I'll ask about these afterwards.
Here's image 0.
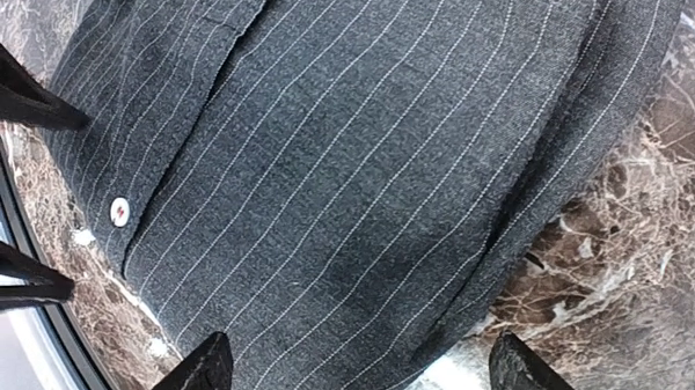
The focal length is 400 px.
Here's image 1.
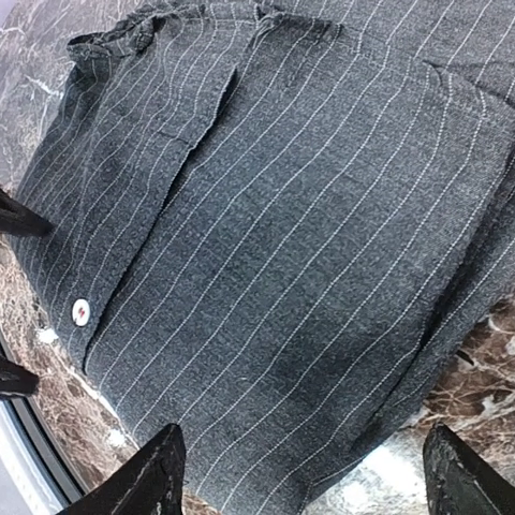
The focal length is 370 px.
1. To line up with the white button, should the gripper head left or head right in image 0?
Left
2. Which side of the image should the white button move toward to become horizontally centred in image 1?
Right
